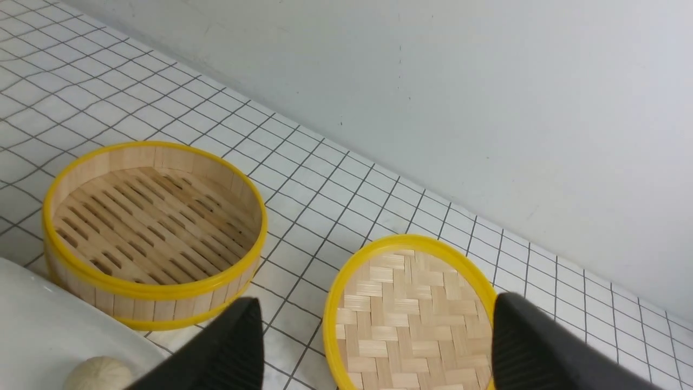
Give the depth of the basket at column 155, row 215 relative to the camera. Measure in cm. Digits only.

57.0

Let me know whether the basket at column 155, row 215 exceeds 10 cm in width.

Yes.

